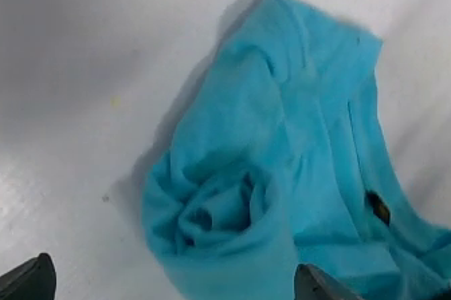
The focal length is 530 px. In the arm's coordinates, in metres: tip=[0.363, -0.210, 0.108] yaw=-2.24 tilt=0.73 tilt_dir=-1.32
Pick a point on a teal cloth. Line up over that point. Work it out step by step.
Teal cloth: pixel (271, 164)
Where the gripper would land: (77, 190)
Offset right in the picture ≈ 0.092 m
Offset up in the picture ≈ 0.005 m
Picture right, in the arm's axes = (cos(yaw), sin(yaw)) = (cos(-2.24), sin(-2.24)) = (-0.620, -0.784)
Picture up, in the arm's axes = (-sin(yaw), cos(yaw)) = (0.784, -0.620)
Move = offset right · picture right + offset up · picture up = 0.092 · (-0.620, -0.784) + 0.005 · (0.784, -0.620) = (-0.053, -0.075) m
Goal = tip + move = (0.363, -0.210) + (-0.053, -0.075) = (0.310, -0.285) m
Distance to move = √((-0.053)² + (-0.075)²) = 0.092 m
Already lined up (within 0.02 m)? 0.092 ≥ 0.02, so no
